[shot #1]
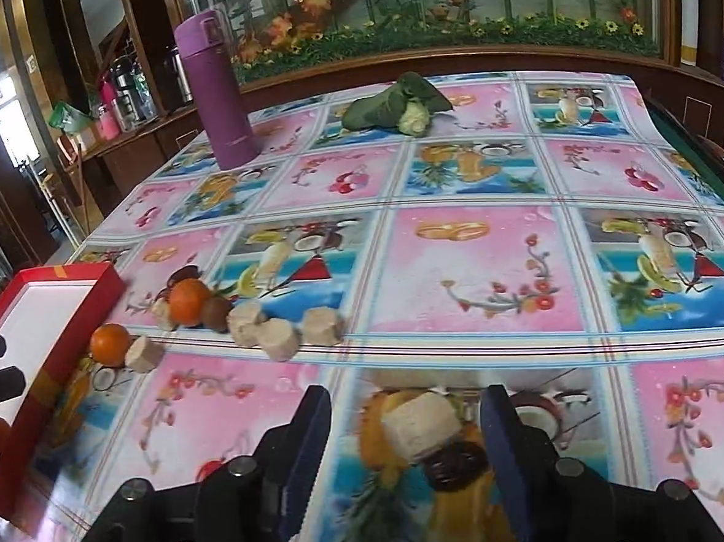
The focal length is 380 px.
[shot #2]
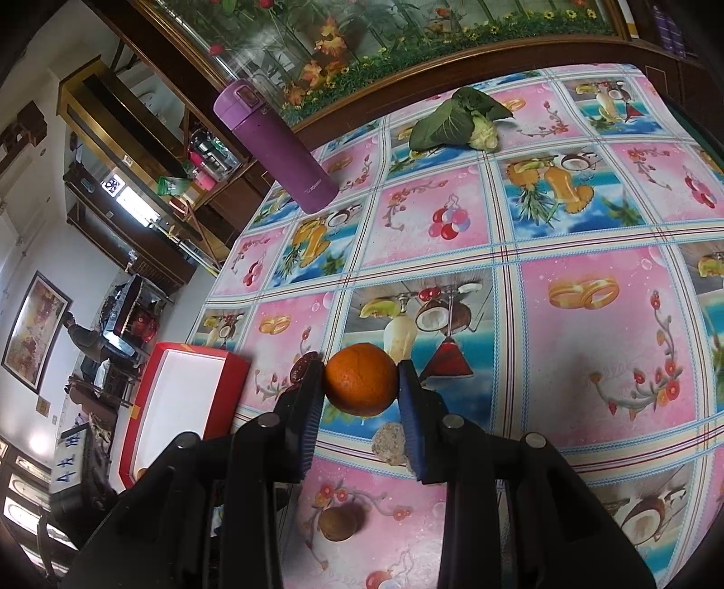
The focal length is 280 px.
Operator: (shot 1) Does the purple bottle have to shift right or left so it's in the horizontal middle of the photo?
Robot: right
